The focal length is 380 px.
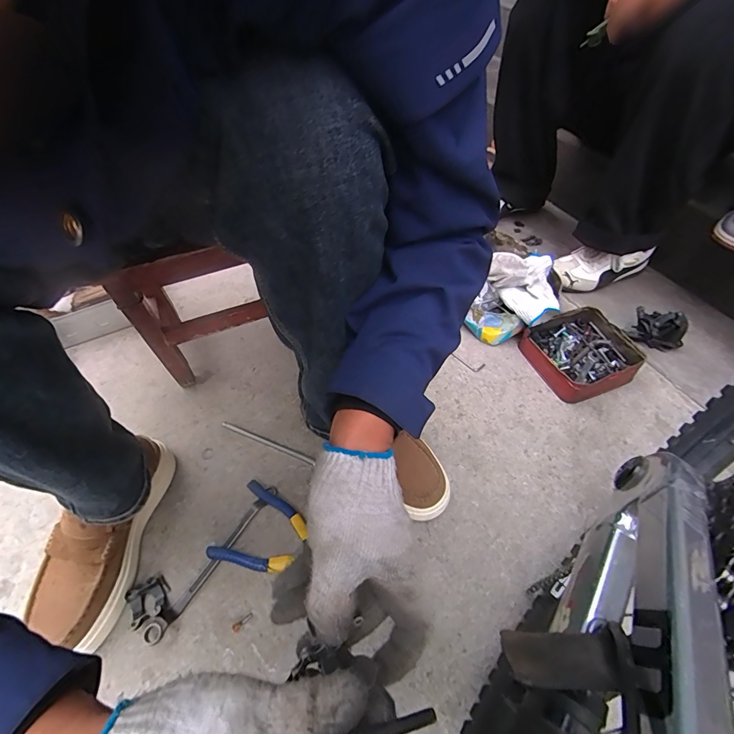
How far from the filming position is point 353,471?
0.857 ft

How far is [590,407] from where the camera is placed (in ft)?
2.12

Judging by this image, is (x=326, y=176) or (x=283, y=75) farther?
(x=326, y=176)

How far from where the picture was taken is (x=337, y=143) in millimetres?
213

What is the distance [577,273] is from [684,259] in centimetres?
36.4

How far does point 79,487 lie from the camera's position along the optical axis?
0.34m

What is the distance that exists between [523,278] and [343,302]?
515 millimetres

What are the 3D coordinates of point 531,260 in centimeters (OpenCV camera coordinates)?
(31.8, -20.6, 73.3)

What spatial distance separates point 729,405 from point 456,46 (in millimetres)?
464

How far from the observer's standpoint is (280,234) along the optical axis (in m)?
0.25

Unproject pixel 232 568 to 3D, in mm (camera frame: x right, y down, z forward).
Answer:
(-181, 272, 512)

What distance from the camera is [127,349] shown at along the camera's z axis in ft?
2.46

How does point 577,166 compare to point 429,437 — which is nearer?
point 429,437

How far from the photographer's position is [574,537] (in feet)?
1.69

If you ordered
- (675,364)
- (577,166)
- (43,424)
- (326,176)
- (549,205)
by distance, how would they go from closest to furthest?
(326,176), (43,424), (675,364), (577,166), (549,205)

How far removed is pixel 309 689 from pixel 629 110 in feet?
3.03

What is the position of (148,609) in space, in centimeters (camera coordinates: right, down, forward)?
(-27.8, 31.0, 48.5)

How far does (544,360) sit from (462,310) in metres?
0.41

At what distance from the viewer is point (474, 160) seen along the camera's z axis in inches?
9.97

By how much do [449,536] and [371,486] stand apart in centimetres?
33.3

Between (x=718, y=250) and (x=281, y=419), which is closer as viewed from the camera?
(x=281, y=419)

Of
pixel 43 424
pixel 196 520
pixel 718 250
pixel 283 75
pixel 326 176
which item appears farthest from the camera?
pixel 718 250

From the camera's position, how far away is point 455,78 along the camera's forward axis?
20.5 centimetres
